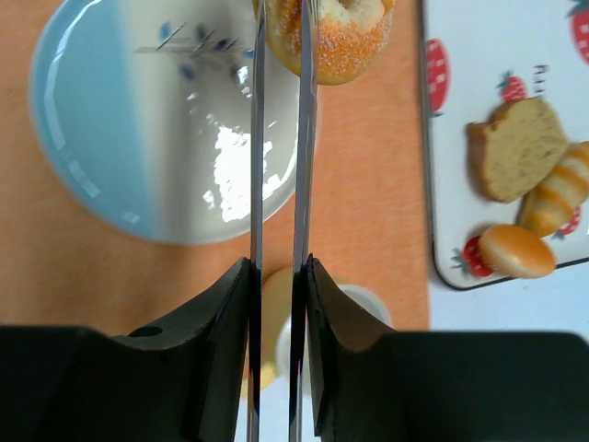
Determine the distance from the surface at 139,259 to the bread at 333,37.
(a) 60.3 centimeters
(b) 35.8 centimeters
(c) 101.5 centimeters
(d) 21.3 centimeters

d

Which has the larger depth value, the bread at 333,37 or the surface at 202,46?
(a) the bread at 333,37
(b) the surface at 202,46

b

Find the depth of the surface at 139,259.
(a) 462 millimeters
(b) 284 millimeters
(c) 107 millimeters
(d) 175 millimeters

b

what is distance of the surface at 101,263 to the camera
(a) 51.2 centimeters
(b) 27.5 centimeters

b

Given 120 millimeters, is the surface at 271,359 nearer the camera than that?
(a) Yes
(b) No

b

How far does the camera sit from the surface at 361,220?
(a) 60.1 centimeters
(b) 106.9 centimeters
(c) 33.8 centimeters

c

